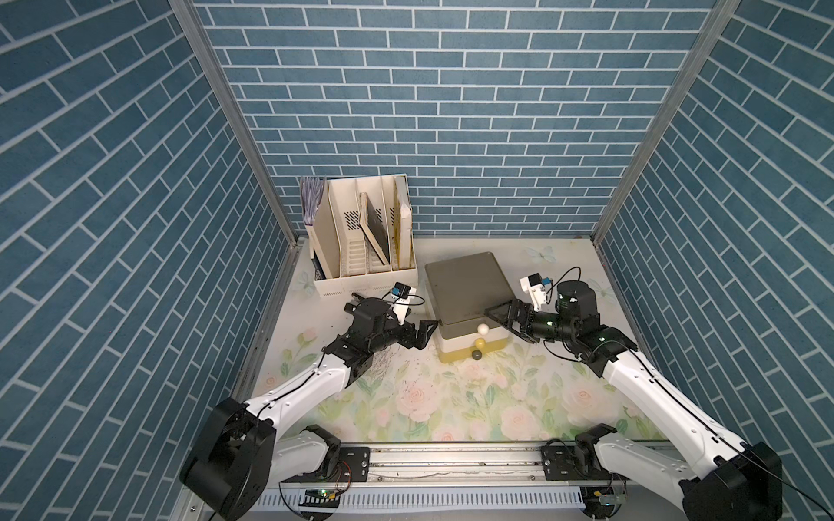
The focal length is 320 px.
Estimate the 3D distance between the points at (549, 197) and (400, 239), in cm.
55.2
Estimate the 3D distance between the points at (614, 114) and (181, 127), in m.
1.108
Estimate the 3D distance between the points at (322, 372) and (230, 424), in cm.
14.3
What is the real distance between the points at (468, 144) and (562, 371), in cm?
72.2
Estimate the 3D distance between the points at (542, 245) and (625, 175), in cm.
35.3
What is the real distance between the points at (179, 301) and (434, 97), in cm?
79.7
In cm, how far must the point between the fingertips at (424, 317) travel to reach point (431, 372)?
17.9
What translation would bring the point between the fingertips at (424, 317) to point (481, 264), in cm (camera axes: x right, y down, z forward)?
15.8, -13.8, 5.1
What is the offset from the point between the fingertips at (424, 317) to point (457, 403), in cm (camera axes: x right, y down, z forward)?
8.8, 23.1, 1.3
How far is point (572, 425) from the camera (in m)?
0.815
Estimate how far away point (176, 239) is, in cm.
70.6
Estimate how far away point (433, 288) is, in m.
0.831
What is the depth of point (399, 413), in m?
0.831
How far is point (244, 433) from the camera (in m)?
0.453
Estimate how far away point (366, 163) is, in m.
1.031
